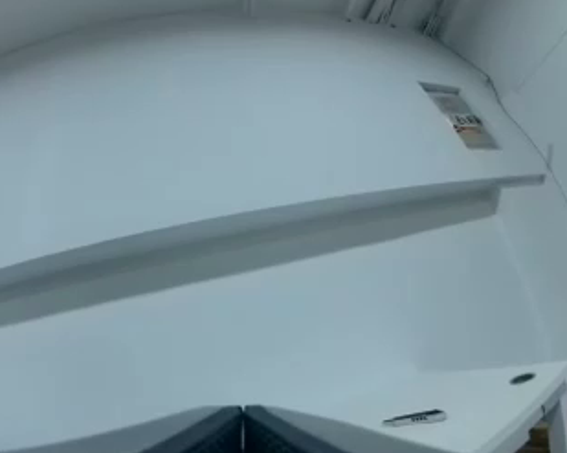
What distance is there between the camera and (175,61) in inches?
50.37

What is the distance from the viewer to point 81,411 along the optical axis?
0.625 m

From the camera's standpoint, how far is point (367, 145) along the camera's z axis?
4.062 ft

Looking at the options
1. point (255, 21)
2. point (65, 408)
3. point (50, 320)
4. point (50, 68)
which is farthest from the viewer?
point (255, 21)

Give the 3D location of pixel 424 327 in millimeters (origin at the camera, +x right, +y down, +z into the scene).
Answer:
(607, 404, 1082)

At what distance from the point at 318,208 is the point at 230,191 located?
13.86 inches

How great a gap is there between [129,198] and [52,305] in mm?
494

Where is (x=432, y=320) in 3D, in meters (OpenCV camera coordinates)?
(0.652, 0.381, 1.108)

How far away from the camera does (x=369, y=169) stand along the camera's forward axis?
1164 mm

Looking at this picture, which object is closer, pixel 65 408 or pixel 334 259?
pixel 65 408

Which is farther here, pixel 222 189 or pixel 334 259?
pixel 334 259

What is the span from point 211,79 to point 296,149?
564mm

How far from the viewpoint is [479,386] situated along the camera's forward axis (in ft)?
1.989

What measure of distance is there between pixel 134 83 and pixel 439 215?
163.6 cm

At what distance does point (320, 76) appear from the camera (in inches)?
56.51

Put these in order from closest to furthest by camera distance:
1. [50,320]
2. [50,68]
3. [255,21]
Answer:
[50,320] < [50,68] < [255,21]

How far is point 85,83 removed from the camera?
1.104 meters

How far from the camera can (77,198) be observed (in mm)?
811

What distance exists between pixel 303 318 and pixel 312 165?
58.0 centimetres

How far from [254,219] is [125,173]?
1.631 feet

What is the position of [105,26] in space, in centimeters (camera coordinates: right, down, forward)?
(-107.0, -134.7, 140.0)

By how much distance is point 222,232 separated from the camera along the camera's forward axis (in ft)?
3.278

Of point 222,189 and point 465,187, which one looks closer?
point 222,189
